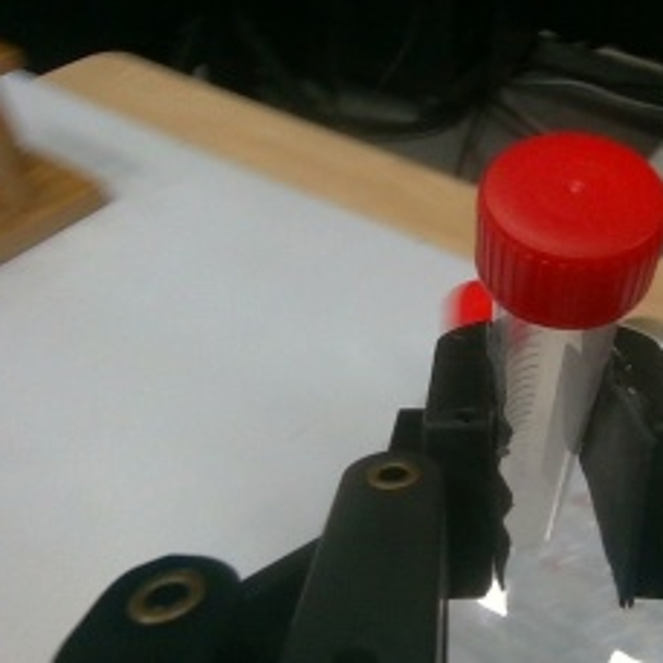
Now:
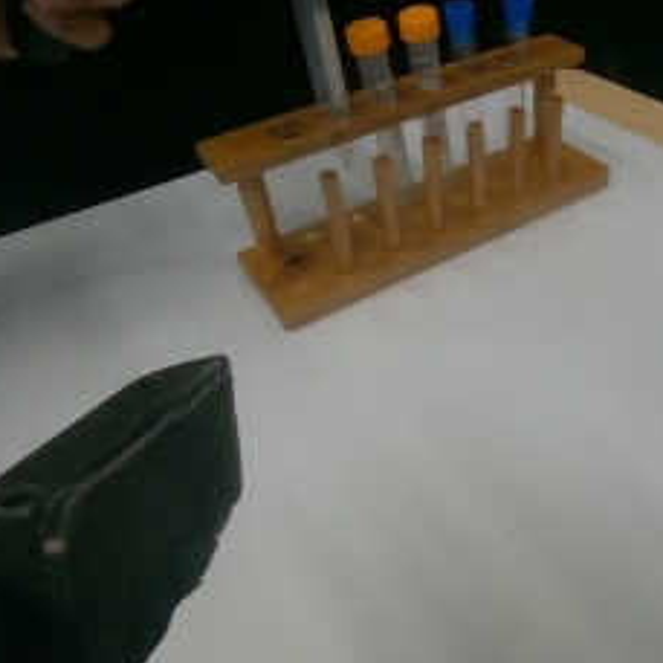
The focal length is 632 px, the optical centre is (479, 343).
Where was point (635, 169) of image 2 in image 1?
[149, 176]
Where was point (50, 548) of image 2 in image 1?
out of view
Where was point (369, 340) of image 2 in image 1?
out of view
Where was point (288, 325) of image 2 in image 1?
out of view
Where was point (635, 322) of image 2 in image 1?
[114, 365]
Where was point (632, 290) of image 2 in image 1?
[117, 327]
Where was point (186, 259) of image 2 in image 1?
out of view
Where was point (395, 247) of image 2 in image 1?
out of view
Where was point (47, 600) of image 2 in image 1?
out of view
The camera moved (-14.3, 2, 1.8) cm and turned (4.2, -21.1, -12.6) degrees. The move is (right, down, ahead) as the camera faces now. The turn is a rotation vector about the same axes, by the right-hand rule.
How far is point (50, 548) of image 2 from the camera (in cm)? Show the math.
In image 1: out of view, so can't triangulate
Depth ≈ 5.4 cm
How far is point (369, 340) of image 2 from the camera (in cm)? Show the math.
In image 1: out of view, so can't triangulate
Depth ≈ 33.5 cm
